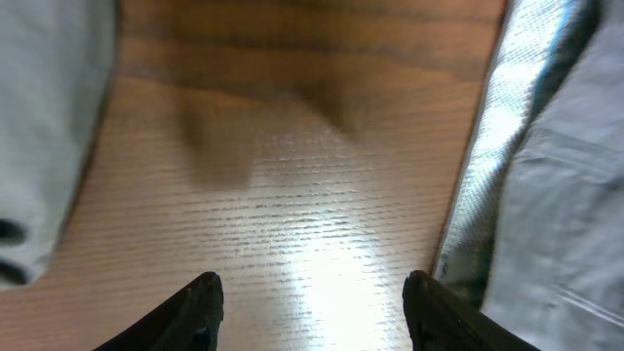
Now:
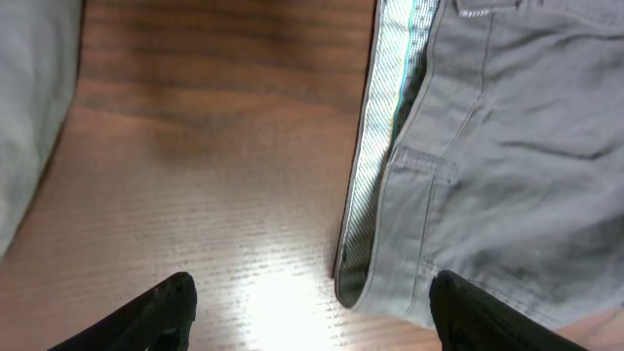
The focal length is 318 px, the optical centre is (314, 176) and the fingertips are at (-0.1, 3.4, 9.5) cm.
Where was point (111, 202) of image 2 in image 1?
[166, 194]
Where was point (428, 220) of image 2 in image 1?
[567, 231]
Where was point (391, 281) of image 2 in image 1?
[513, 310]
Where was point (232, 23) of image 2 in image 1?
out of view
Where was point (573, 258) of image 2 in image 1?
out of view
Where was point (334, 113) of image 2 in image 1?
[450, 81]
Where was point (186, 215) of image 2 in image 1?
[253, 213]
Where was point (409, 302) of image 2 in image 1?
[533, 338]
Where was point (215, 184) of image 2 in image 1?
[288, 175]
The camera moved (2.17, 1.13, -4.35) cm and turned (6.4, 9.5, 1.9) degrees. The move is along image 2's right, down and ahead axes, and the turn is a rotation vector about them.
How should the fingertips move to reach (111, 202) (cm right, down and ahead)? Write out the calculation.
Match in image 1: (166, 194)
Lens distortion: small
Corrected for the turn = (166, 194) rotated by (-6.4, -9.5, -1.9) degrees = (94, 240)
Shift in y = 240 − 202 = 38 px
Pixels from centre = 240 − 176 = 64 px
Depth = (focal length × move down − pixels from centre × move ahead) / shift = (318 × 1.13 − 64 × (-4.35)) / 38 = (359.34 − (-278.4)) / 38 = 637.74 / 38 = 16.8 cm
Right of the camera = (x − centre x) × depth / focal length = (111 − 314) × 16.8 / 318 = -10.7 cm
Down from the camera = (y − centre y) × depth / focal length = (202 − 176) × 16.8 / 318 = 1.4 cm
Offset = (right, down, depth) − fingertips = (-10.7, 1.4, 16.8) − (-0.1, 3.4, 9.5) = (-10.6, -2.0, 7.3) cm
Between the fingers? no
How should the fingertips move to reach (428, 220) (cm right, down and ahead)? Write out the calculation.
Match in image 1: (567, 231)
Lens distortion: small
Corrected for the turn = (567, 231) rotated by (-6.4, -9.5, -1.9) degrees = (497, 254)
Shift in x = 497 − 428 = 69 px
Pixels from centre = 497 − 314 = 183 px
Depth = (focal length × move right − pixels from centre × move ahead) / shift = (318 × 2.17 − 183 × (-4.35)) / 69 = (690.06 − (-796.05)) / 69 = 1486.11 / 69 = 21.5 cm
Right of the camera = (x − centre x) × depth / focal length = (428 − 314) × 21.5 / 318 = 7.7 cm
Down from the camera = (y − centre y) × depth / focal length = (220 − 176) × 21.5 / 318 = 3.0 cm
Offset = (right, down, depth) − fingertips = (7.7, 3.0, 21.5) − (-0.1, 3.4, 9.5) = (7.8, -0.4, 12.0) cm
Between the fingers? no
